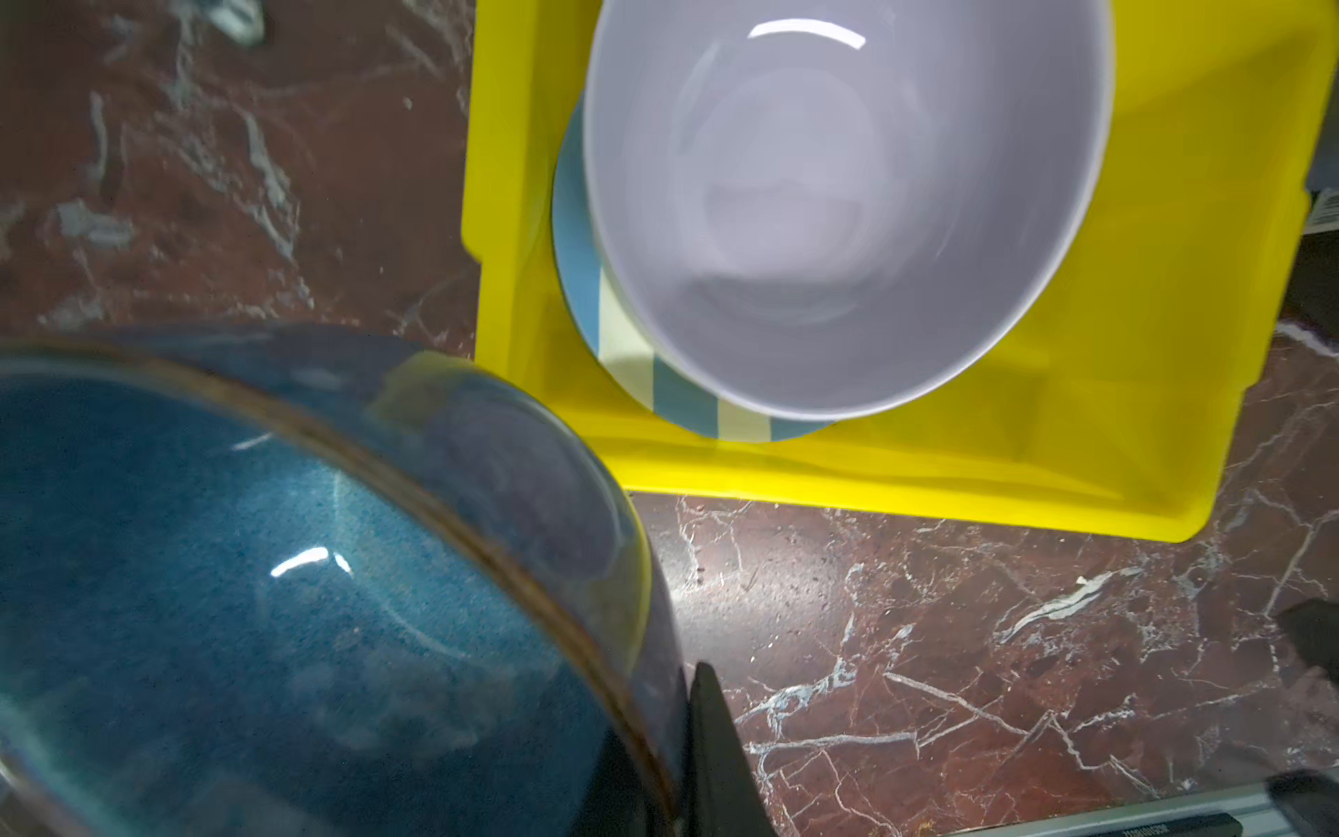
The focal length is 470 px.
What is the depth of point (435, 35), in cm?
24.2
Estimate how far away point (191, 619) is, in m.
0.107
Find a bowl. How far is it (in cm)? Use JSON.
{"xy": [844, 164], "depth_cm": 18.4}
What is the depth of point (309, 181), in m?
0.243
